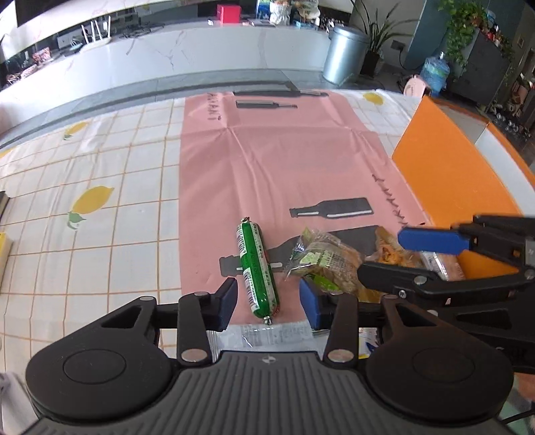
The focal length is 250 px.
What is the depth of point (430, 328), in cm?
6.2
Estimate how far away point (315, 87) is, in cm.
135.2
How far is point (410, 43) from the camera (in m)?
1.636
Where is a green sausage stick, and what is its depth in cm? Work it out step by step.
Pixel: (262, 295)
Opposite edges: (243, 274), (270, 267)
Span in pixels = √((270 − 243)² + (274 − 267)²) = 28 px
Physical span ≈ 2.2 cm
Depth = focal length × physical span ÷ span in pixels = 250 × 2.2 ÷ 28 = 19.6 cm
